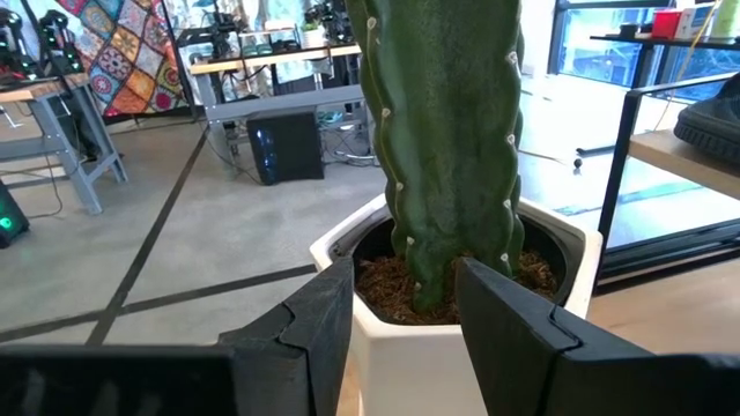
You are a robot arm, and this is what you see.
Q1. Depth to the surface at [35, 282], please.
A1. That's 184.2 cm.

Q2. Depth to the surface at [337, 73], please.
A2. That's 293.6 cm.

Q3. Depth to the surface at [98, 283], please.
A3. That's 178.6 cm.

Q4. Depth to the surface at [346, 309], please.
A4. That's 8.9 cm.

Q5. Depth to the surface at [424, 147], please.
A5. That's 14.4 cm.

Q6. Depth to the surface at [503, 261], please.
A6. That's 16.2 cm.

